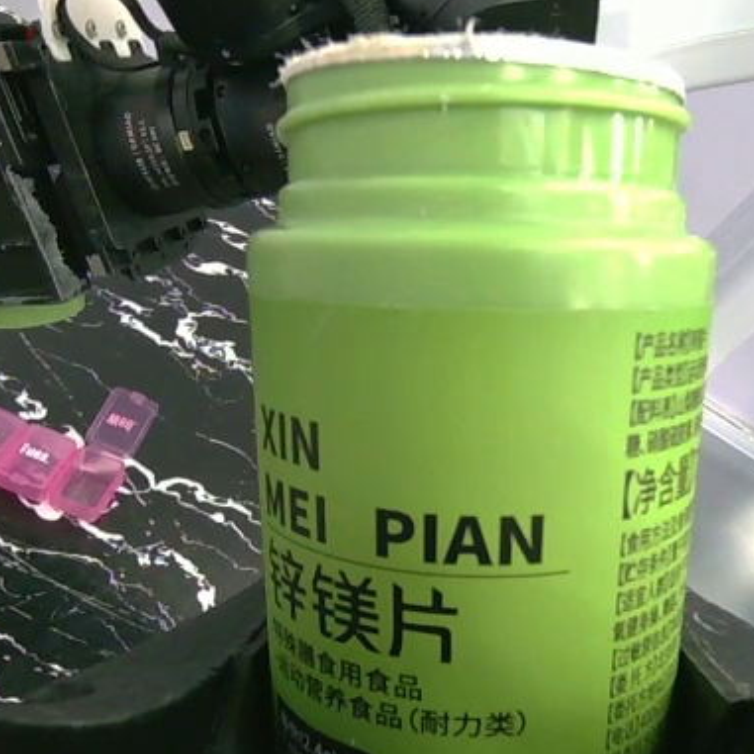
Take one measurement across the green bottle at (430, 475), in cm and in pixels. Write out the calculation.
Actual size ≈ 4.3 cm
Edge pixels: (262, 475), (693, 475)
Apparent size = 693 - 262 = 431 px
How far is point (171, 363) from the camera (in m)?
0.538
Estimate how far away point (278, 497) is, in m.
0.076
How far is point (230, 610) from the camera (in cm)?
10.1
